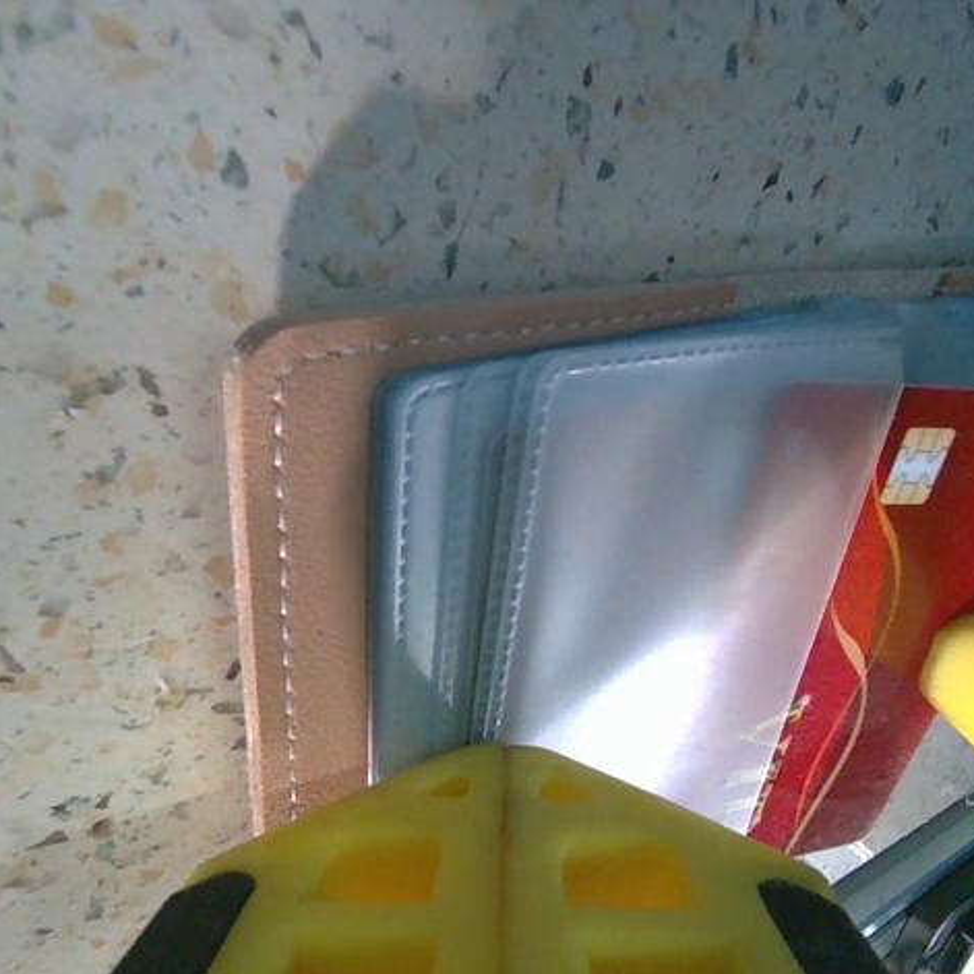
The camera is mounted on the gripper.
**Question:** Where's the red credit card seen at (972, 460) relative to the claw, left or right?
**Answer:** right

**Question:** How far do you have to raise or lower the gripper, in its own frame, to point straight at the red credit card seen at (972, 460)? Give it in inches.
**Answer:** up by 1.1

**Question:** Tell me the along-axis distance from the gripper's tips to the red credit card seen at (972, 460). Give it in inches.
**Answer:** 1.2

